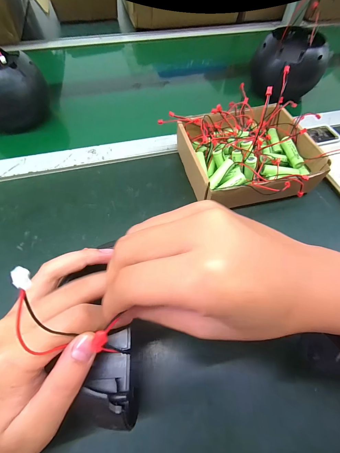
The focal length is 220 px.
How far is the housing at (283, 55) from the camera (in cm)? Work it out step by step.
Opposite edges: (250, 64), (328, 64)
True size ≈ 15.0 cm
Size in the image = 328 - 250 = 78 px
Distance = focal length · true size / size in the image = 220 · 15.0 / 78 = 42.3 cm
